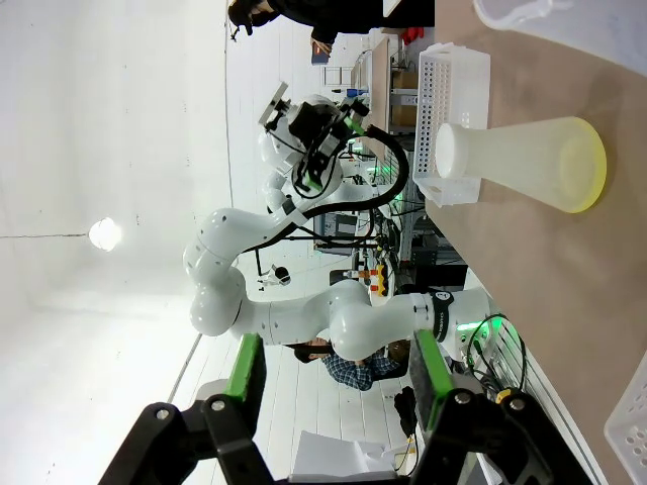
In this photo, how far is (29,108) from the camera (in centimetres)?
303.7

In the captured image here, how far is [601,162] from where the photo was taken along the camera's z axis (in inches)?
11.14

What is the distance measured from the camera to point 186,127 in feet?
13.572

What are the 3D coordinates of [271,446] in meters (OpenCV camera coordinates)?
(-0.385, 1.388, 2.282)

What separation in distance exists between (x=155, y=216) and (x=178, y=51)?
218.7 cm

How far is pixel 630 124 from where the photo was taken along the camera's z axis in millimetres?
240

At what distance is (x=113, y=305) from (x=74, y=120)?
8.097 ft

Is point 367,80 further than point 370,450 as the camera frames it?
Yes

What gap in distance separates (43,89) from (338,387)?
4693mm

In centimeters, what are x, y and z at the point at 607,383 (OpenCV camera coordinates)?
(28.1, 13.6, 27.0)

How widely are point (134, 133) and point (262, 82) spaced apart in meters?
1.747

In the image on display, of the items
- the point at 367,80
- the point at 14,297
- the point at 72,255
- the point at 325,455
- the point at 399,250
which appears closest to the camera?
the point at 325,455

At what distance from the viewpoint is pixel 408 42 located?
13.332 ft

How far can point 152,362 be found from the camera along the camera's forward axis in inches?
122.18

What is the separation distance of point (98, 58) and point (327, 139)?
4746 millimetres

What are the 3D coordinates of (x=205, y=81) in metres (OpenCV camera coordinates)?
(-1.455, -2.012, 3.930)

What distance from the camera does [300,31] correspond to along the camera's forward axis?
381.6 centimetres

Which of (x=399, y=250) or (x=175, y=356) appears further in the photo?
(x=175, y=356)

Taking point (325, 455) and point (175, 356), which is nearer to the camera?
point (325, 455)

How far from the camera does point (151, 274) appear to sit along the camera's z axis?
4.500m

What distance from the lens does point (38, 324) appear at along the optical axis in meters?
3.137

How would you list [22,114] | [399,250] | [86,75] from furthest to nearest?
[86,75] > [22,114] > [399,250]

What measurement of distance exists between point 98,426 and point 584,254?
125.76 inches
